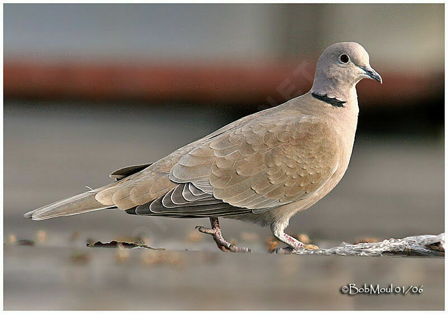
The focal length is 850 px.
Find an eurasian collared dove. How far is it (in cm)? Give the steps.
Location: (248, 160)
Edge pixels: (27, 216), (380, 82)
Size in the image = √((380 − 27)² + (216 − 82)²) = 378 px
Physical size ≈ 31.0 cm
Distance = focal length × physical size / size in the image = 850 × 31.0 / 378 = 69.7 cm
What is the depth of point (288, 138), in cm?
70.1
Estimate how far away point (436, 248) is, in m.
0.70
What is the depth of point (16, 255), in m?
0.67
